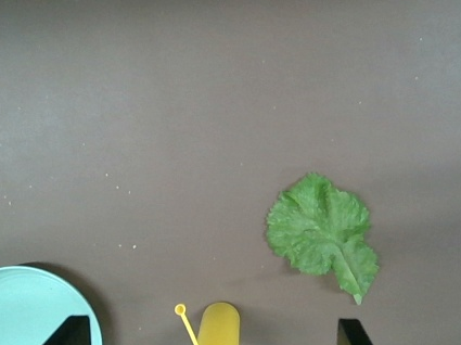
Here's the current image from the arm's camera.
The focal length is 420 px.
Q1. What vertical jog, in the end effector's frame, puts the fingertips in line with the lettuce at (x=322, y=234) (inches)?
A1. 2 down

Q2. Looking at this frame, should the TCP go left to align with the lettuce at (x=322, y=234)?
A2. nope

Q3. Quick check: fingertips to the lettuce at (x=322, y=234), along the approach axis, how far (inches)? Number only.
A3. 13

